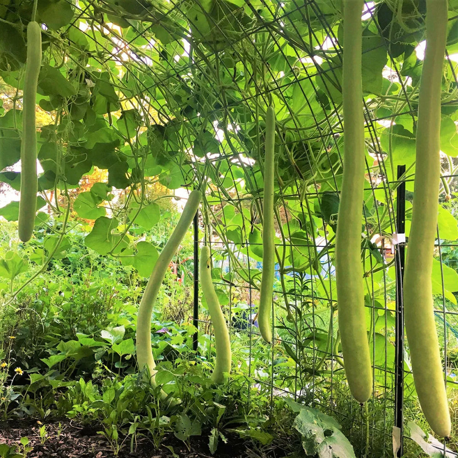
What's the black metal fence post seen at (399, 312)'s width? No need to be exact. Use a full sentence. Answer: The real-world width of the black metal fence post seen at (399, 312) is close to 3 cm.
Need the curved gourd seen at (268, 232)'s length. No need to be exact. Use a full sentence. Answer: Physically, the curved gourd seen at (268, 232) is about 69 cm in length.
